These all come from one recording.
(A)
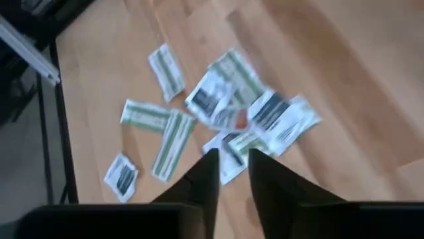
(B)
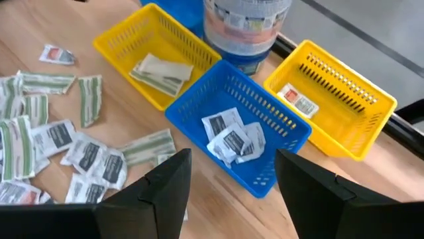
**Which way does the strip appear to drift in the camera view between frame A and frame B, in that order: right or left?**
left

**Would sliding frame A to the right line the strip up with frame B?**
no

